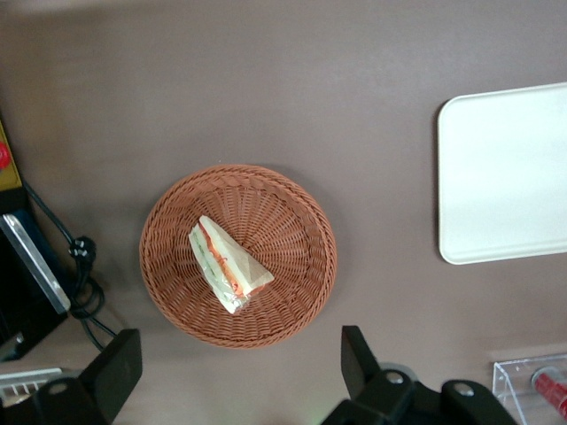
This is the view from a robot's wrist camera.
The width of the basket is 29.1 cm.
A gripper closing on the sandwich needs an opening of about 7.2 cm.
